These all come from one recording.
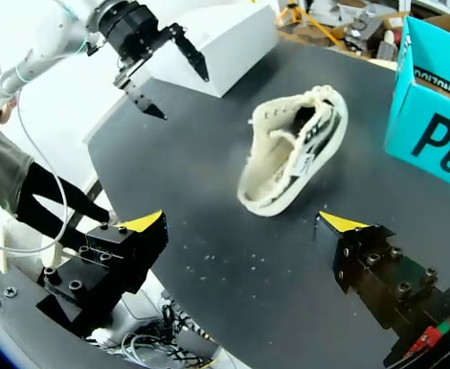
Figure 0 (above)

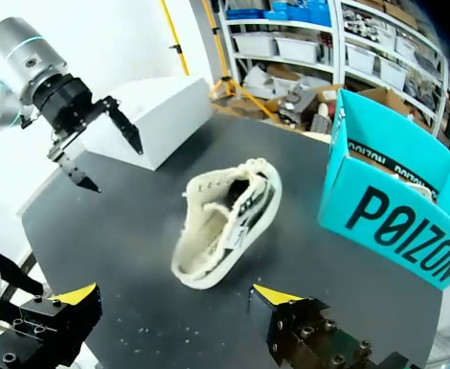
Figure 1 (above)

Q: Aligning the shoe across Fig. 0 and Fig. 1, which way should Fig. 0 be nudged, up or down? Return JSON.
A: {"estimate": "down"}
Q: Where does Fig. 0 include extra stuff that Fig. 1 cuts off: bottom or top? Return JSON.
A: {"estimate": "bottom"}
